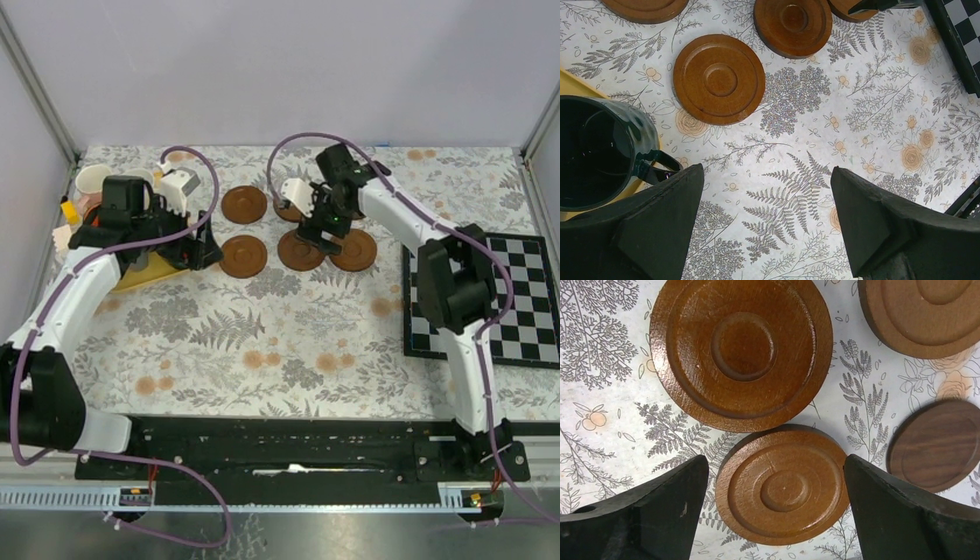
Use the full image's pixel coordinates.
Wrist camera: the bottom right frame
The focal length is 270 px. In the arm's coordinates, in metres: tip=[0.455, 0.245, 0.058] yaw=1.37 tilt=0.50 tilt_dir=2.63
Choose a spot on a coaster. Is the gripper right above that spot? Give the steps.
Coaster: at (782, 488)
Spot straight below the gripper: (766, 431)
Gap right in the picture ≈ 0.012 m
Gap up in the picture ≈ -0.053 m
Picture right, in the arm's axes = (cos(yaw), sin(yaw)) = (cos(1.37), sin(1.37)) = (0.199, 0.980)
Picture up, in the arm's axes = (-sin(yaw), cos(yaw)) = (-0.980, 0.199)
Move = gap right × picture right + gap up × picture up = 0.012 × (0.199, 0.980) + (-0.053) × (-0.980, 0.199) = (0.054, 0.001) m
New position = tip + move = (0.455, 0.245) + (0.054, 0.001) = (0.509, 0.246) m
Distance to move = √(0.054² + 0.001²) = 0.054 m
Lined up (within 0.02 m)? 0.054 ≥ 0.02, so no
